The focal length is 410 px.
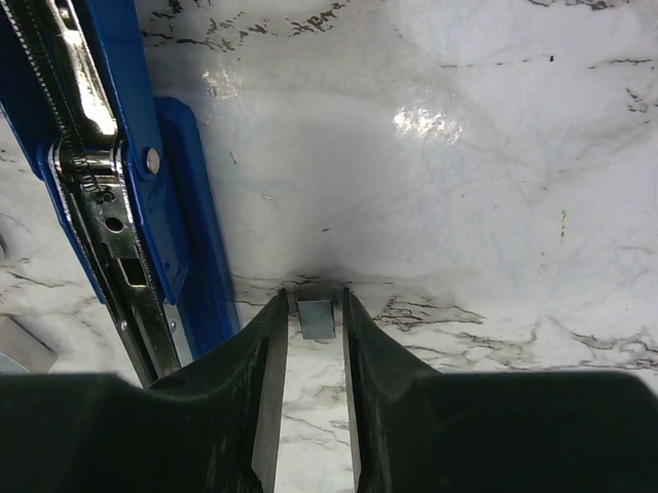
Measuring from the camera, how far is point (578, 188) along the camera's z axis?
11.9 centimetres

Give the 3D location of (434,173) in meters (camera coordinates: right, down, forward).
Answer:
(0.030, -0.022, 0.116)

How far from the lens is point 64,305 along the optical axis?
0.154 m

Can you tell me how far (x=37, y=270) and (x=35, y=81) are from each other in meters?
0.088

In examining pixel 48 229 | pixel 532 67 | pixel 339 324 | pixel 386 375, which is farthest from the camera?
pixel 339 324

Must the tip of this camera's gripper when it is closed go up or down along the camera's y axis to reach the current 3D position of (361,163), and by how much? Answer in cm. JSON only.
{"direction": "up", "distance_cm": 4.4}

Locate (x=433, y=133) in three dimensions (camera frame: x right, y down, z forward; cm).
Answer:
(2.7, -3.1, 10.9)

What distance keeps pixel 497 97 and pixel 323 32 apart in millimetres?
47

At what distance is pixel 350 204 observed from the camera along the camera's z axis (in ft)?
0.406

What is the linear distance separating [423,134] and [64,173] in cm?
8.7

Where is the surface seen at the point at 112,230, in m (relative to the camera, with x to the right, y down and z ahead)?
(-0.053, -0.004, 0.098)

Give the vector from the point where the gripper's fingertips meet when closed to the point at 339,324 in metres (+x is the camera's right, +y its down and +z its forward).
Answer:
(0.009, 0.010, 0.010)

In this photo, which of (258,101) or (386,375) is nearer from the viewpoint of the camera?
(386,375)

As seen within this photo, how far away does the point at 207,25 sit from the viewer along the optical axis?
0.092 metres

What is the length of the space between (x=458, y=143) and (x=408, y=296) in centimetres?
6.1

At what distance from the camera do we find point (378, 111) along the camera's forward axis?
0.105 metres

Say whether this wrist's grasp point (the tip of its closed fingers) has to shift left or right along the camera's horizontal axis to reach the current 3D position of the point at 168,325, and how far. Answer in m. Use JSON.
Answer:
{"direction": "left", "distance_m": 0.042}

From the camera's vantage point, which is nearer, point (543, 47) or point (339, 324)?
point (543, 47)

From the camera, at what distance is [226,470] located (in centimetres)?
6.6

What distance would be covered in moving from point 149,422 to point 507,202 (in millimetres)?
113

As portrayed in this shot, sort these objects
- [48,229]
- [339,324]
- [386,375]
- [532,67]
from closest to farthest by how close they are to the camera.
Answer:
[386,375], [532,67], [48,229], [339,324]

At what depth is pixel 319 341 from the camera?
167 mm

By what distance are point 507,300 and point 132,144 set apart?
0.133 meters

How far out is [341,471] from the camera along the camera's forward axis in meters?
0.249

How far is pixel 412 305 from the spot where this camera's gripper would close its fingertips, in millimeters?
37

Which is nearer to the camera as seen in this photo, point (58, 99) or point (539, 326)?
point (58, 99)

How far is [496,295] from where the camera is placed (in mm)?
149
